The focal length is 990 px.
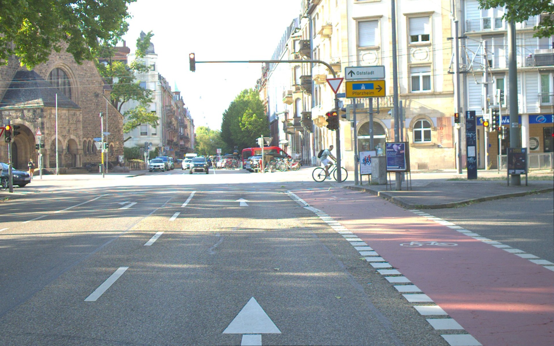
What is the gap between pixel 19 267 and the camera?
13041mm

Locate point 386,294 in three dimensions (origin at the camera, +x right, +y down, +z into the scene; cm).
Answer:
(116, 129, 1028)

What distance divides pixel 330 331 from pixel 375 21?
67.9m

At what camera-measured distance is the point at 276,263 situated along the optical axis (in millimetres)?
13077

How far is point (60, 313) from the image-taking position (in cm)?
922

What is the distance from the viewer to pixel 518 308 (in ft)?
31.0

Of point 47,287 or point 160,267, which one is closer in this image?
point 47,287

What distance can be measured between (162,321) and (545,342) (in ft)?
10.7

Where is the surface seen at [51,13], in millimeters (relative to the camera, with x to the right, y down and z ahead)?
(-10593, -7365, 46831)

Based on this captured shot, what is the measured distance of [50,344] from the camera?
25.4 feet

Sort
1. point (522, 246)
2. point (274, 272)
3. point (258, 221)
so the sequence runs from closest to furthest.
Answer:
point (274, 272)
point (522, 246)
point (258, 221)

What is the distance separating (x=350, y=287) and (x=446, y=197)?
16.0 m

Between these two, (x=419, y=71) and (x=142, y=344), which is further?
(x=419, y=71)

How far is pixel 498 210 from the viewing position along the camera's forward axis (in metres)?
22.6

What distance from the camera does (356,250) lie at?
48.0 ft

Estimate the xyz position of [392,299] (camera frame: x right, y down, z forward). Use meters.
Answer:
(1.20, 1.31, 10.04)

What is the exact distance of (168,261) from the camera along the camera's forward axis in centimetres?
1354

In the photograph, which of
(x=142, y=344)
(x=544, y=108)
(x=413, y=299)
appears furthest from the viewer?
(x=544, y=108)

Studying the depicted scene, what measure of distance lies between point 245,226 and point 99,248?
4.74 metres

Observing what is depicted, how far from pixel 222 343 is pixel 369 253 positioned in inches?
260

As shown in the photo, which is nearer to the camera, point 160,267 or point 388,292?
point 388,292

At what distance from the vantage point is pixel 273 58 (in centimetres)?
4448

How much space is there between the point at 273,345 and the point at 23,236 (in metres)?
11.7
